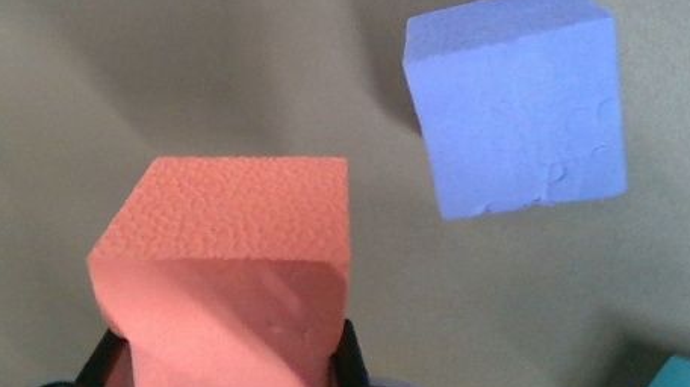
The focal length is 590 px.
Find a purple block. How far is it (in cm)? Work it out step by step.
Pixel: (512, 74)
Opposite edges: (416, 112), (617, 84)
Size in the image = sqrt((617 - 416)^2 + (112 - 84)^2) = 203 px
Actual size ≈ 5.8 cm
Depth = focal length * actual size / size in the image = 590 * 5.8 / 203 = 16.9 cm
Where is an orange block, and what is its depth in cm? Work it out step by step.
Pixel: (220, 268)
Opposite edges: (103, 312), (344, 312)
Size in the image = 344 - 103 = 241 px
Actual size ≈ 5.4 cm
Depth = focal length * actual size / size in the image = 590 * 5.4 / 241 = 13.2 cm
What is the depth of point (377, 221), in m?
0.276
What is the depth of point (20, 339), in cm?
37.5
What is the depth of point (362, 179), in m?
0.269
